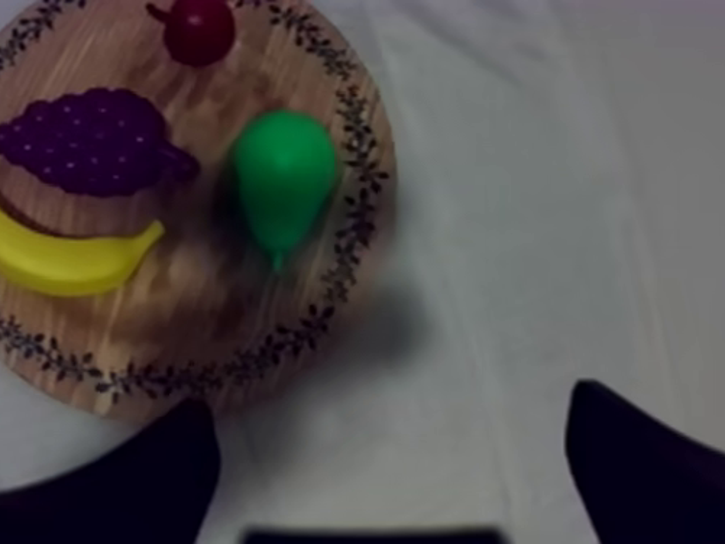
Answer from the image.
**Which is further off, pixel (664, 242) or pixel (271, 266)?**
pixel (664, 242)

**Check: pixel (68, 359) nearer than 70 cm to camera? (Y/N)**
Y

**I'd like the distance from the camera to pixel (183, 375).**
31 cm

